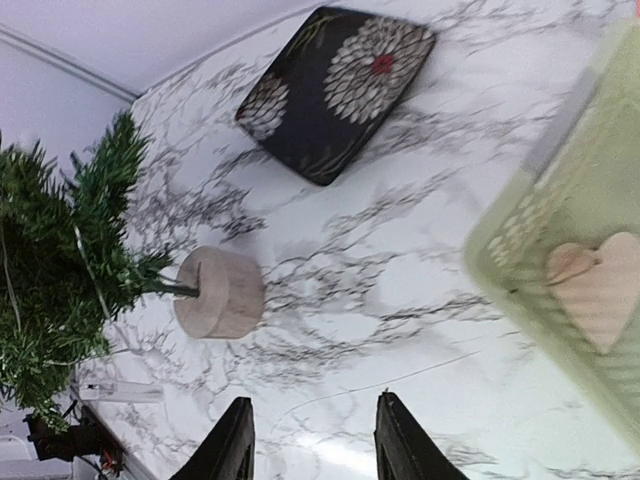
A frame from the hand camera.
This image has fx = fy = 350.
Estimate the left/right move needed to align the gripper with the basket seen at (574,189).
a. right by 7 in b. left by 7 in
a. right by 7 in

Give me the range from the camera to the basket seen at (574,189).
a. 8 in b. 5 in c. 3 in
a. 8 in

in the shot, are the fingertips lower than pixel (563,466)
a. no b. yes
a. no

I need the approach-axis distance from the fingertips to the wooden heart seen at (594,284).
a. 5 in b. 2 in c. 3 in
c. 3 in

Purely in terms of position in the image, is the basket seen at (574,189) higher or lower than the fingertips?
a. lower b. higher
b. higher

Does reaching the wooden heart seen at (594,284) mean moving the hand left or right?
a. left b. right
b. right

